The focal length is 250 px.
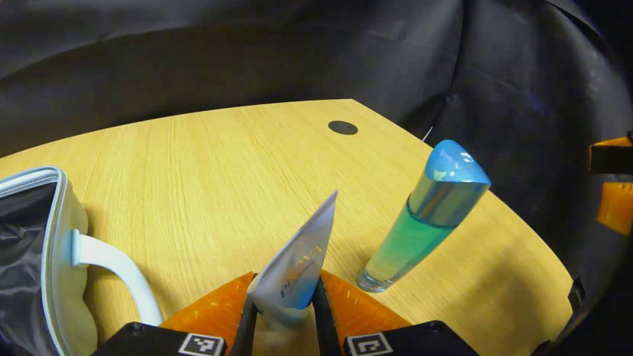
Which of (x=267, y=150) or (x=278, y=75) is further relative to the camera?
(x=278, y=75)

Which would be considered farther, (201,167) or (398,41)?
(398,41)

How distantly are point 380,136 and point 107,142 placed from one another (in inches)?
18.73

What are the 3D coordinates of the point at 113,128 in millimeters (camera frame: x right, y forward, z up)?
(-345, 300, 98)

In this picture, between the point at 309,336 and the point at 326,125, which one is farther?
the point at 326,125

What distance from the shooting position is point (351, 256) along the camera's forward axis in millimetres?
217

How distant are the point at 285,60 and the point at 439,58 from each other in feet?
1.333

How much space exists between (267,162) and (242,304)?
0.233m

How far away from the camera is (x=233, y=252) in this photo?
0.193 meters

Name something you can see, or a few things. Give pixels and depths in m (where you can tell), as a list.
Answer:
- suitcase (25, 253)
- white tube (299, 261)
- wooden table (232, 164): 0.290 m
- blue-capped bottle (426, 220)

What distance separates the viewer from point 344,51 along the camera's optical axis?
45.7 centimetres

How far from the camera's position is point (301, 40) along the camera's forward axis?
0.389 meters

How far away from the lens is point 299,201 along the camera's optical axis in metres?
0.263

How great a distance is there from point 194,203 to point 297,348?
184mm

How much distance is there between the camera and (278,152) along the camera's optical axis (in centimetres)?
33.0

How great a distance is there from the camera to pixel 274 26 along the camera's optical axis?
1.128ft

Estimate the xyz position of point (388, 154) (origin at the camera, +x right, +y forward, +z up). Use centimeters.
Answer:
(12.1, 39.1, 4.4)

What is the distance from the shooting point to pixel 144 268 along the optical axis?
0.155 m
